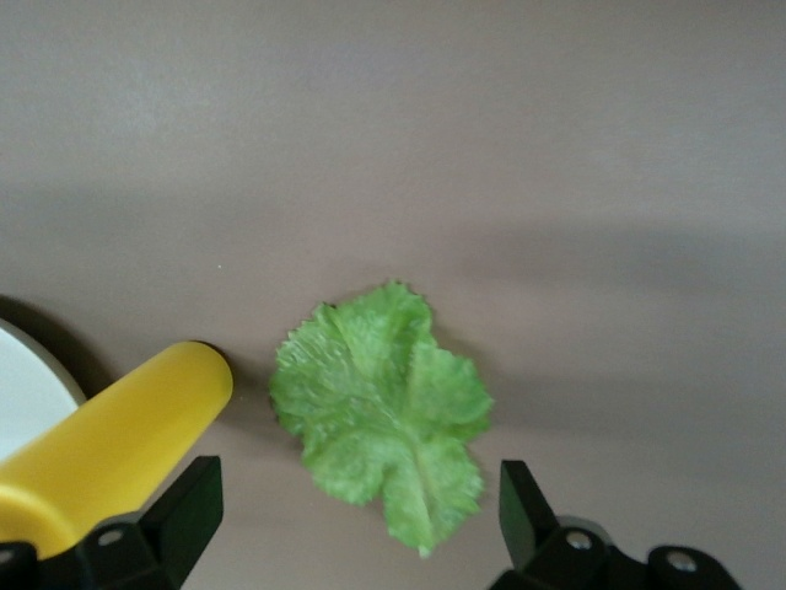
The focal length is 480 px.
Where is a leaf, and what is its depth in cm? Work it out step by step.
Location: (383, 406)
Edges: (313, 318), (465, 517)
Size in pixels = √((465 − 313)² + (517 − 318)²) = 250 px
True size ≈ 15.2 cm
Depth = focal length × true size ÷ size in pixels = 480 × 15.2 ÷ 250 = 29.2 cm
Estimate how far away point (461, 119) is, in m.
0.240
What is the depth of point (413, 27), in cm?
23.1
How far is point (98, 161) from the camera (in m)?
0.256
